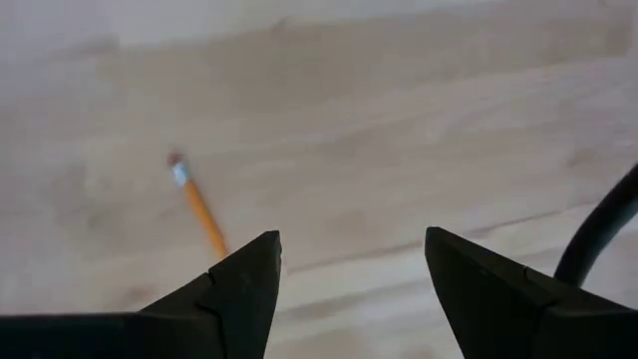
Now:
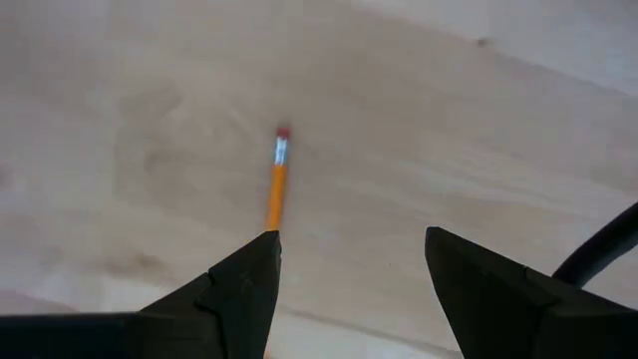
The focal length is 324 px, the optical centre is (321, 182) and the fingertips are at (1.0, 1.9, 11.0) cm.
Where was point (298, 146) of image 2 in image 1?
[192, 164]
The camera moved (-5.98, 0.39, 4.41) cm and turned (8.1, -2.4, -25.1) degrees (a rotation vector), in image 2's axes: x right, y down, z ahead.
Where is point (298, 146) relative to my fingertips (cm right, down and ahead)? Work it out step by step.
In image 1: (192, 164)
Lens distortion: small
With the camera's turn undone = (192, 164) rotated by (-8.1, 2.4, 25.1) degrees = (218, 159)
Parallax in x = 218 − 298 = -80 px
Pixels from centre = 218 − 321 = -103 px
Depth = (focal length × move right − pixels from centre × move ahead) / parallax = (324 × (-5.98) − (-103) × 4.41) / (-80) = (-1937.52 − (-454.23)) / (-80) = -1483.29 / (-80) = 18.5 cm
Right of the camera = (x − centre x) × depth / focal length = (298 − 321) × 18.5 / 324 = -1.3 cm
Down from the camera = (y − centre y) × depth / focal length = (146 − 182) × 18.5 / 324 = -2.1 cm
From the fingertips = (right, down, depth) − fingertips = (-1.3, -2.1, 18.5) − (1.0, 1.9, 11.0) = (-2.3, -4.0, 7.5) cm
Between the fingers? no
